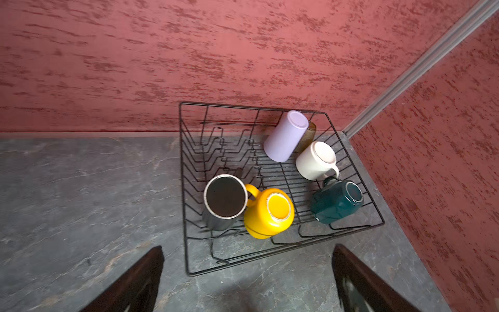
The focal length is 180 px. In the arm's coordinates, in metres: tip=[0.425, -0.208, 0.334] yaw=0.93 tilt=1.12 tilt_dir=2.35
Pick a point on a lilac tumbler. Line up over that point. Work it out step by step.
Lilac tumbler: pixel (281, 142)
Going straight down, the gripper lands at: (196, 283)
Error right in the picture ~ 0.171 m
Error up in the picture ~ 0.290 m
Picture right, in the arm's axes = (cos(yaw), sin(yaw)) = (cos(0.93), sin(0.93)) = (0.598, 0.802)
Picture up, in the arm's axes = (-sin(yaw), cos(yaw)) = (-0.802, 0.598)
Move = error right * picture right + error up * picture up = 0.171 * (0.598, 0.802) + 0.290 * (-0.802, 0.598) = (-0.130, 0.311) m
Goal = tip + move = (0.425, -0.208) + (-0.130, 0.311) = (0.295, 0.103) m
Distance to move = sqrt((-0.130)**2 + 0.311**2) = 0.337 m
Lined up already (within 0.02 m)? 0.337 >= 0.02, so no
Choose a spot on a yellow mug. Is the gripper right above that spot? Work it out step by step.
Yellow mug: pixel (269, 215)
Going straight down, the gripper lands at: (196, 283)
Error right in the picture ~ 0.106 m
Error up in the picture ~ 0.093 m
Picture right, in the arm's axes = (cos(yaw), sin(yaw)) = (cos(0.93), sin(0.93)) = (0.598, 0.802)
Picture up, in the arm's axes = (-sin(yaw), cos(yaw)) = (-0.802, 0.598)
Move = error right * picture right + error up * picture up = 0.106 * (0.598, 0.802) + 0.093 * (-0.802, 0.598) = (-0.011, 0.141) m
Goal = tip + move = (0.425, -0.208) + (-0.011, 0.141) = (0.414, -0.067) m
Distance to move = sqrt((-0.011)**2 + 0.141**2) = 0.141 m
Lined up (within 0.02 m)? 0.141 >= 0.02, so no
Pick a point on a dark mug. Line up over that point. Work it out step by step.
Dark mug: pixel (338, 199)
Going straight down, the gripper lands at: (196, 283)
Error right in the picture ~ 0.285 m
Error up in the picture ~ 0.143 m
Picture right, in the arm's axes = (cos(yaw), sin(yaw)) = (cos(0.93), sin(0.93)) = (0.598, 0.802)
Picture up, in the arm's axes = (-sin(yaw), cos(yaw)) = (-0.802, 0.598)
Move = error right * picture right + error up * picture up = 0.285 * (0.598, 0.802) + 0.143 * (-0.802, 0.598) = (0.056, 0.314) m
Goal = tip + move = (0.425, -0.208) + (0.056, 0.314) = (0.481, 0.106) m
Distance to move = sqrt(0.056**2 + 0.314**2) = 0.319 m
Lined up already (within 0.02 m)? 0.319 >= 0.02, so no
